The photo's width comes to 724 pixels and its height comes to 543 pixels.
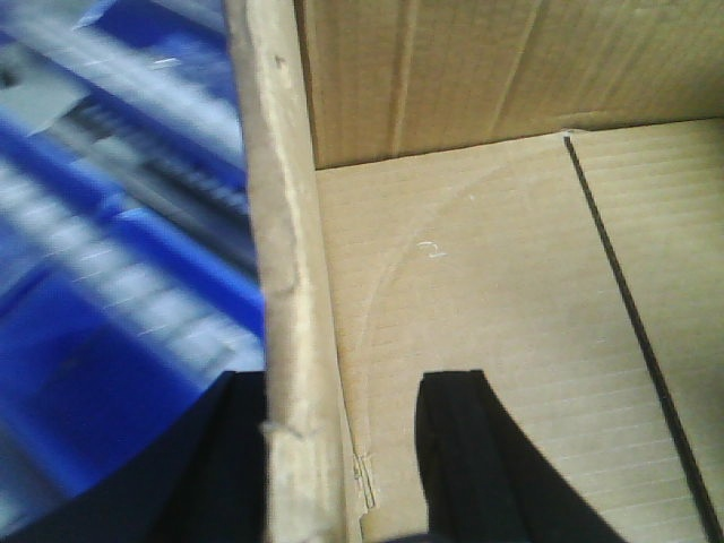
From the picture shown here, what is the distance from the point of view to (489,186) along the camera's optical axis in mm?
312

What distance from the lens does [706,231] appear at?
0.300 m

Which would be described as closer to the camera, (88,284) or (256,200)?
(256,200)

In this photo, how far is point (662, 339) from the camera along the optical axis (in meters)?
0.279

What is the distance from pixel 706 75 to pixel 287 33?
0.268 meters

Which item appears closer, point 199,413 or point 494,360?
point 199,413

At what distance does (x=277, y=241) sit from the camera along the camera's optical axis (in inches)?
3.76

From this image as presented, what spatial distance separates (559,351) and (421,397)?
0.655 feet

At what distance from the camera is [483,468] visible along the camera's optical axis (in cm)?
7.5

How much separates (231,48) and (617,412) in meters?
0.244

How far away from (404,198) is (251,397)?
0.740ft

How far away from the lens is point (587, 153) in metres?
0.321

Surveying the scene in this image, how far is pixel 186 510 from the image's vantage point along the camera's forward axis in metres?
0.069

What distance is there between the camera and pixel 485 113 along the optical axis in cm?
29.7

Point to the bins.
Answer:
[103, 375]

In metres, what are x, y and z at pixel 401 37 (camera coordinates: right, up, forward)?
(0.022, 0.088, 0.236)

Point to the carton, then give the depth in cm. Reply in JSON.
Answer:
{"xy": [498, 294], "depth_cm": 28.5}

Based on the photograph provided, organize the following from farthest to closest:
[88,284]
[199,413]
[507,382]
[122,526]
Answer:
1. [88,284]
2. [507,382]
3. [199,413]
4. [122,526]

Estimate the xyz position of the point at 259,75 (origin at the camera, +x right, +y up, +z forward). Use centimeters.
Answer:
(-1.7, 3.2, 10.5)
